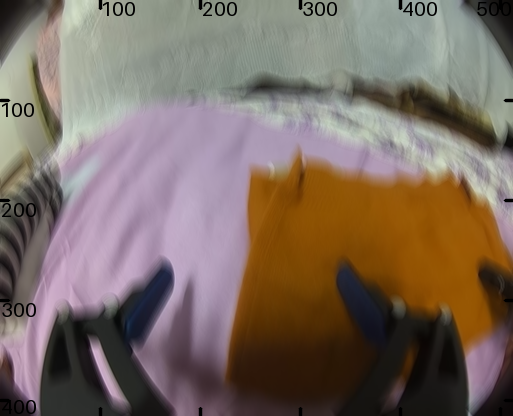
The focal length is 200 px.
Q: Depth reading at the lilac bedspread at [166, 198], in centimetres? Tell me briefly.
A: Looks like 19.7 centimetres.
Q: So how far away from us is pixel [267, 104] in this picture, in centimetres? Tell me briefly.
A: Somewhere near 38.3 centimetres.
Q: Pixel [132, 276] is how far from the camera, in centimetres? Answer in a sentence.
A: I'd say 13.2 centimetres.
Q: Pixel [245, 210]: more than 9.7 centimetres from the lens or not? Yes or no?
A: yes
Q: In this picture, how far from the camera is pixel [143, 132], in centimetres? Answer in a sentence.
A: It's 34.8 centimetres away.
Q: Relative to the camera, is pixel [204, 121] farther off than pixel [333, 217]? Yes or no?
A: yes
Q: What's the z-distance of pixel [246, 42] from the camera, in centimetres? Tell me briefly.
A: Roughly 39.5 centimetres.
